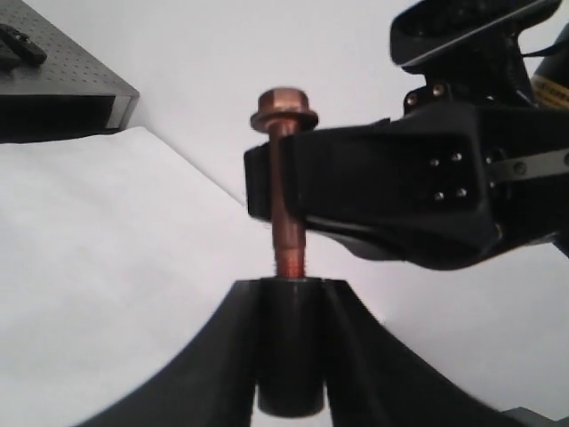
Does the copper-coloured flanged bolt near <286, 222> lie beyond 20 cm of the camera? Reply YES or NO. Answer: NO
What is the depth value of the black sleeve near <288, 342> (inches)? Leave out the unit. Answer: 4.0
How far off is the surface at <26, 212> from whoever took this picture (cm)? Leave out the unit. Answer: 53.0
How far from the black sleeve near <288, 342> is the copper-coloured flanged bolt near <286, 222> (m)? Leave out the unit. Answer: 0.030
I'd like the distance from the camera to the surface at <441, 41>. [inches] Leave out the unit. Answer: 7.0
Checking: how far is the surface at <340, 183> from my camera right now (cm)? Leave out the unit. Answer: 12.3
